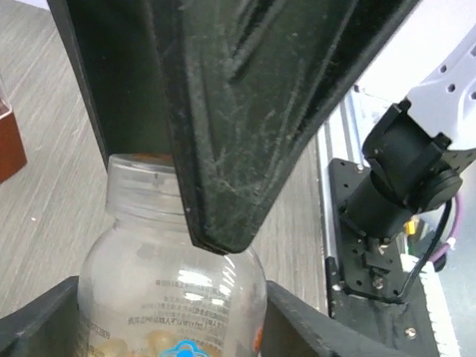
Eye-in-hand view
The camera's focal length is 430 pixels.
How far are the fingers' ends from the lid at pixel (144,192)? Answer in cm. 5.9
